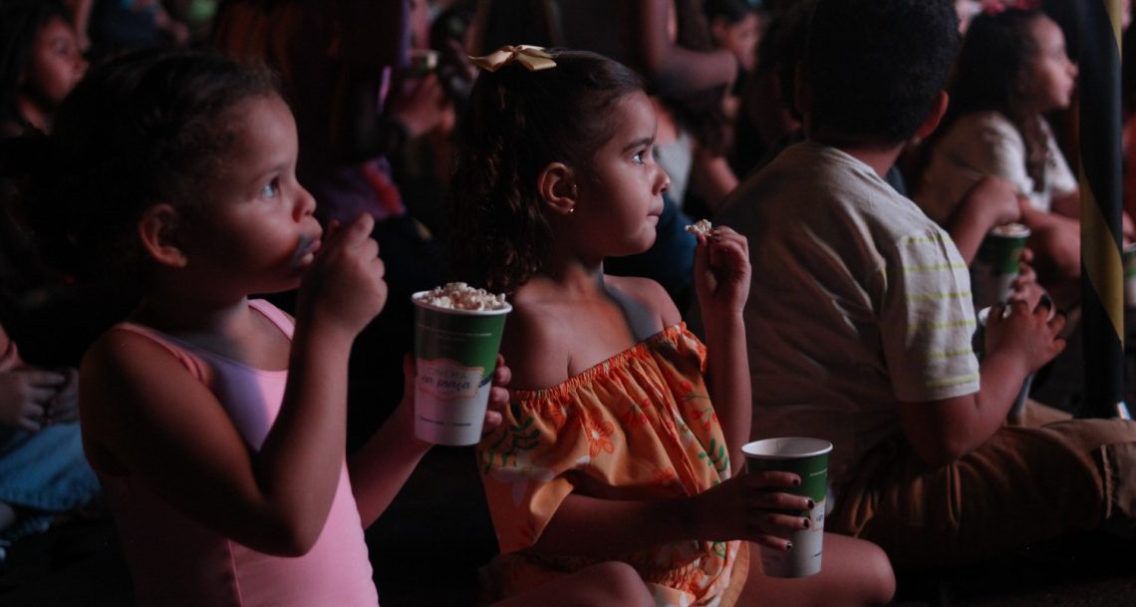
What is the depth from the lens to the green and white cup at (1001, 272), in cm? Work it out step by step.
Edges: (1013, 223), (980, 309)
True span parallel to the image plane ≈ 20.3 cm
Span in pixels = √((1013 - 980)² + (309 - 223)²) = 92 px
Focal length ≈ 1290 px
Distance from the camera = focal length · true span / span in pixels = 1290 · 20.3 / 92 = 284.6 cm
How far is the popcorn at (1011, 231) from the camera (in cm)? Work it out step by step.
Edges: (991, 230), (1031, 230)
True span parallel to the image plane ≈ 8.7 cm
Span in pixels = 1031 - 991 = 40 px
Distance from the camera = focal length · true span / span in pixels = 1290 · 8.7 / 40 = 280.6 cm
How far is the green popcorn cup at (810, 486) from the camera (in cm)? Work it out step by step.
Edges: (787, 437), (787, 578)
True span parallel to the image plane ≈ 19.6 cm
Span in pixels = 578 - 437 = 141 px
Distance from the camera = focal length · true span / span in pixels = 1290 · 19.6 / 141 = 179.3 cm
